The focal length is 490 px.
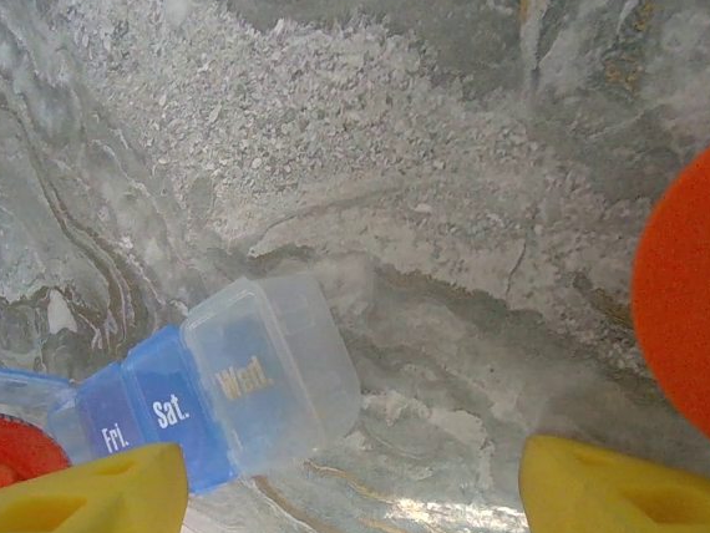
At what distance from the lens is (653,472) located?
7.4 cm

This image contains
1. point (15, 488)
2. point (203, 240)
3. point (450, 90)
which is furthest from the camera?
point (203, 240)

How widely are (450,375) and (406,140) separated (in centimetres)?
5.1

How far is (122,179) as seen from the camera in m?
0.16

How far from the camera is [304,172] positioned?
11.9cm

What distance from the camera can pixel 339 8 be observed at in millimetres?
109

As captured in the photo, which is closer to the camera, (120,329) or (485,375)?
(485,375)

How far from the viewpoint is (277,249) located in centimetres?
12.5

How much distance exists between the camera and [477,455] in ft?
0.33

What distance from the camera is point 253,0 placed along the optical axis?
12.2cm

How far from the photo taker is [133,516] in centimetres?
7.2

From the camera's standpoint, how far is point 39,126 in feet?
0.60

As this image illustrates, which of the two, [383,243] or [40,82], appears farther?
[40,82]

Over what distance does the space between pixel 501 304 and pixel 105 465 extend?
77 mm

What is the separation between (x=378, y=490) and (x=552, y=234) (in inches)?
2.84

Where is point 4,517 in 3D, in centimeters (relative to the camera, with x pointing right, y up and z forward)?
(-4.9, -3.5, 6.5)

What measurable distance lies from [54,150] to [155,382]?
0.367 feet

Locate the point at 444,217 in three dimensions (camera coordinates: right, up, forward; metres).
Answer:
(0.018, 0.010, 0.101)

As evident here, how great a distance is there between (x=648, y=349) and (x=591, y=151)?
0.04 metres

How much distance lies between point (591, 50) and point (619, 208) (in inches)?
1.08

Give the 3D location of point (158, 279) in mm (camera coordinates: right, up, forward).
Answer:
(-62, -4, 153)

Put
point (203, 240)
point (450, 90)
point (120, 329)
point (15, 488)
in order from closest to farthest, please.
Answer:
1. point (15, 488)
2. point (450, 90)
3. point (203, 240)
4. point (120, 329)

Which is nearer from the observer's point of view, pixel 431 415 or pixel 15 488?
pixel 15 488
